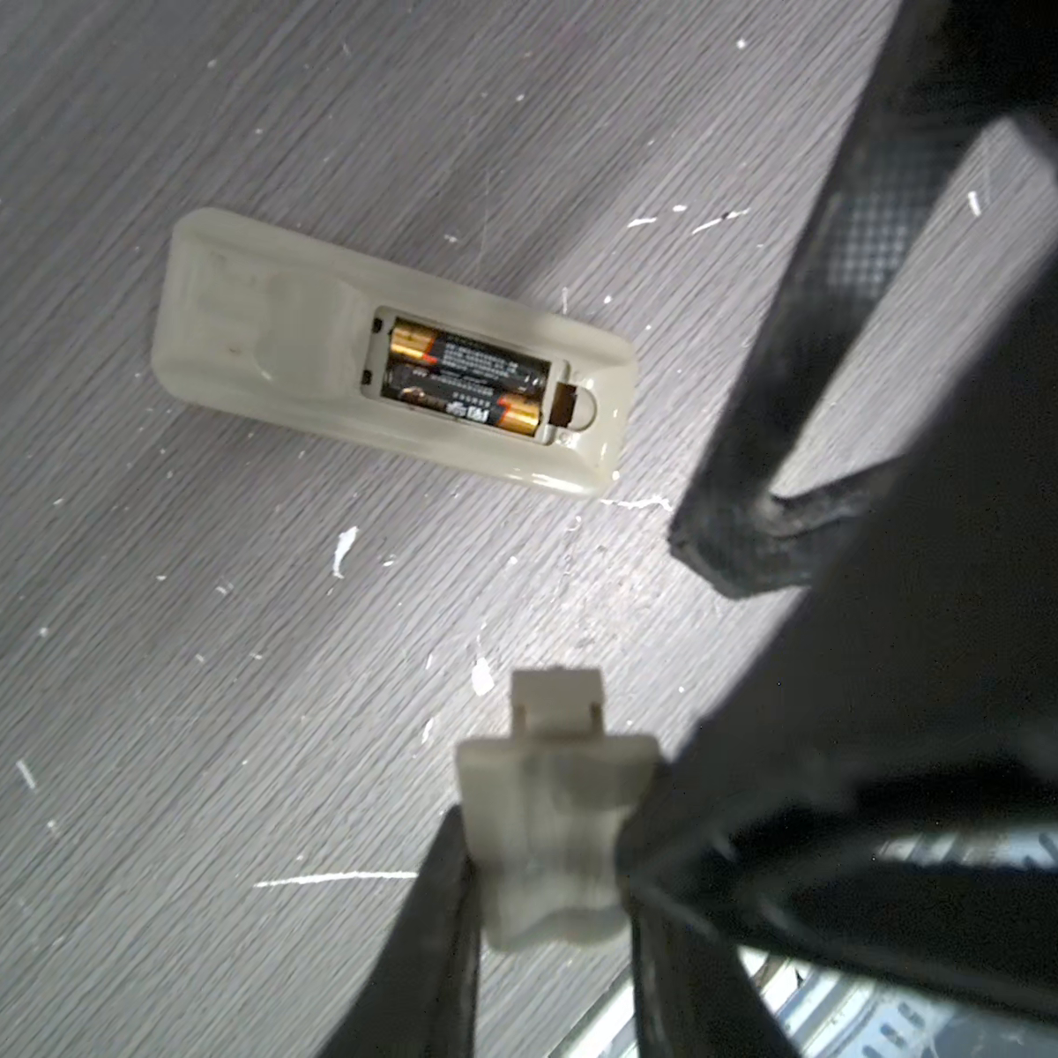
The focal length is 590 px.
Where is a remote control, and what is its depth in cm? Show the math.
Pixel: (270, 339)
Edge pixels: (161, 295), (631, 413)
Size in the image = sqrt((631 - 161)^2 + (413 - 295)^2) = 485 px
Real size: about 13.1 cm
Depth = focal length * real size / size in the image = 590 * 13.1 / 485 = 15.9 cm
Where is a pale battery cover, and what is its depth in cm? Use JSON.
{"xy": [547, 807], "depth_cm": 6.9}
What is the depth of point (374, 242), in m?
0.179
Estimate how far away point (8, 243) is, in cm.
16.2
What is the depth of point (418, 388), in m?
0.167
